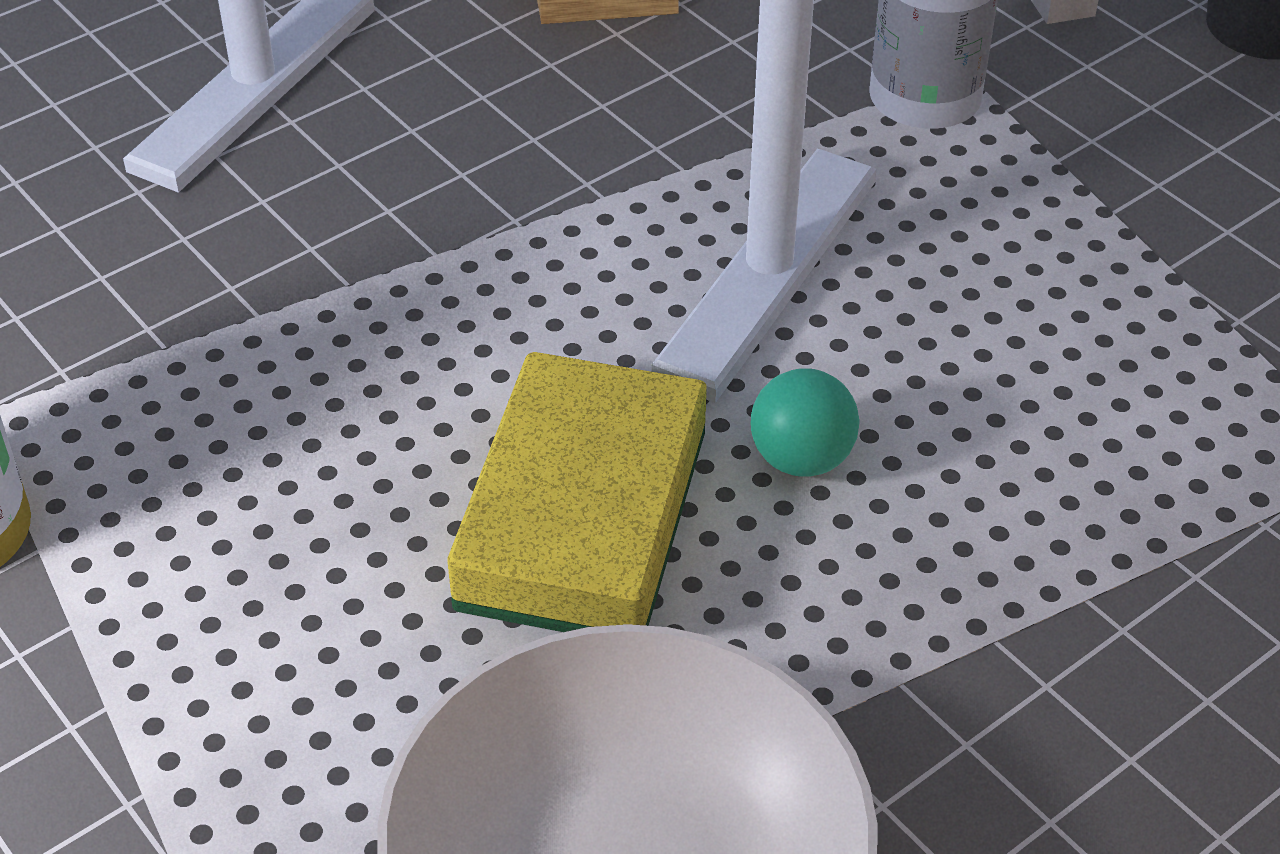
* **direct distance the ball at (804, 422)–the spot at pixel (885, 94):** 24.4 centimetres
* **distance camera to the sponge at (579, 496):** 76.7 centimetres
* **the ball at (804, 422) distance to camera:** 78.4 centimetres
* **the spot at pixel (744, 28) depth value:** 102.0 centimetres
